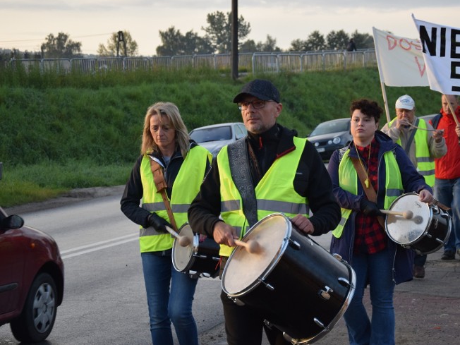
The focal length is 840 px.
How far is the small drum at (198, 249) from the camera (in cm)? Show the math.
Edges: (187, 223), (187, 274)
Physical span ≈ 30.7 cm
Apparent span = 274 - 223 = 51 px
Depth = focal length · physical span / apparent span = 840 · 30.7 / 51 = 505.6 cm
